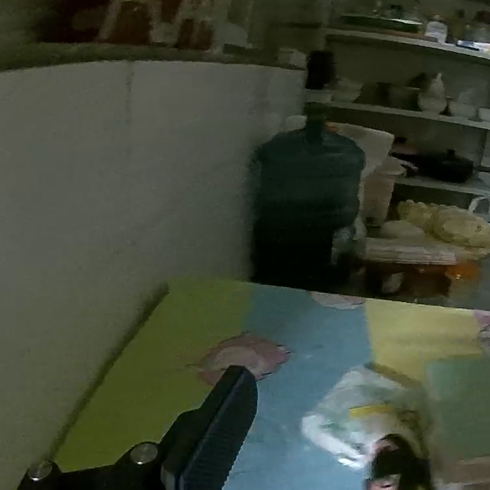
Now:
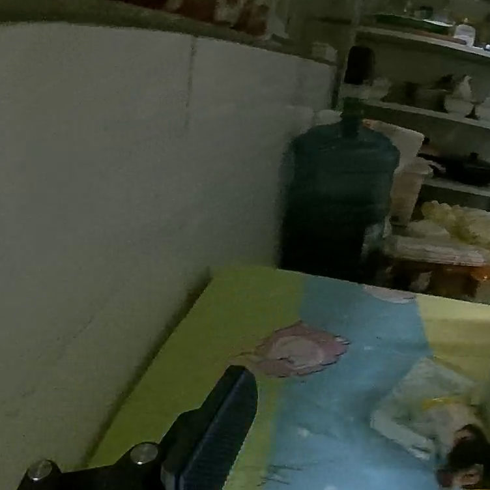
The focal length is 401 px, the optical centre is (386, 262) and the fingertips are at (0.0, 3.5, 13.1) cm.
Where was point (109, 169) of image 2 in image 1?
[49, 198]
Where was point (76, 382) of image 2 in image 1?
[31, 397]
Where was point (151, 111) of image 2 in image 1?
[88, 139]
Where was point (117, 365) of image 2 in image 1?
[72, 381]
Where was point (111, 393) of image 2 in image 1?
[66, 406]
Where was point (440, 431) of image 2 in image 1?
[365, 439]
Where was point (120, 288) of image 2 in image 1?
[70, 306]
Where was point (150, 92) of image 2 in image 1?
[85, 121]
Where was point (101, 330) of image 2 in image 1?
[53, 346]
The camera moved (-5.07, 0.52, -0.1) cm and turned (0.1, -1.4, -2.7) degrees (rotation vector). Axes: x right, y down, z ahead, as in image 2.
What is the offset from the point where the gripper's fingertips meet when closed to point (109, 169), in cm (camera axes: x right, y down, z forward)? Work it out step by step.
In image 1: (49, 198)
Lens distortion: too large to triangulate
Depth by eye ≈ 21.2 cm
Right of the camera ≈ -18.2 cm
Down from the camera ≈ -6.1 cm
From the fingertips = (right, down, depth) - fingertips = (-18.2, -6.1, 21.2) - (0.0, 3.5, 13.1) = (-18.2, -9.6, 8.1) cm
Would closing now pinch that exact spot? no
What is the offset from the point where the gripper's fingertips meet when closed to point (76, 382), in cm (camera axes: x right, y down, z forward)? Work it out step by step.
In image 1: (31, 397)
Lens distortion: too large to triangulate
Depth by eye ≈ 18.8 cm
Right of the camera ≈ -19.6 cm
Down from the camera ≈ 7.6 cm
From the fingertips = (right, down, depth) - fingertips = (-19.6, 7.6, 18.8) - (0.0, 3.5, 13.1) = (-19.6, 4.1, 5.7) cm
Would closing now pinch that exact spot? no
